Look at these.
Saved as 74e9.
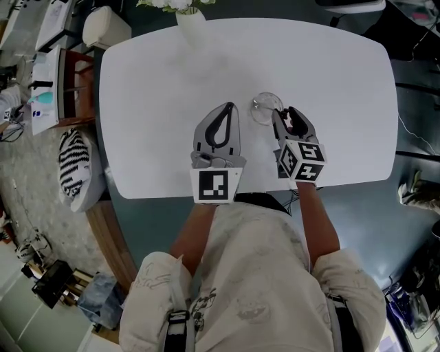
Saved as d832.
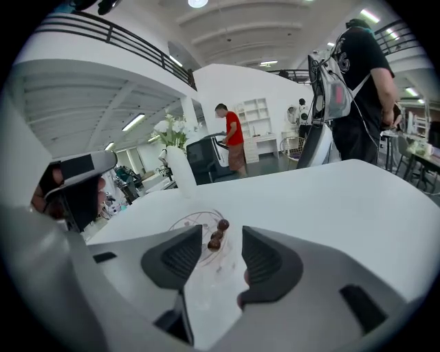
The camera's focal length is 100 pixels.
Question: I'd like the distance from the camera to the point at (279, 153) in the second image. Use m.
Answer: 3.42 m

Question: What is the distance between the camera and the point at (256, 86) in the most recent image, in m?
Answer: 2.72 m

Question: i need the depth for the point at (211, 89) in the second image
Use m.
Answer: 3.07 m

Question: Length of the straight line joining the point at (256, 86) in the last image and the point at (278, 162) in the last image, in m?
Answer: 2.57 m

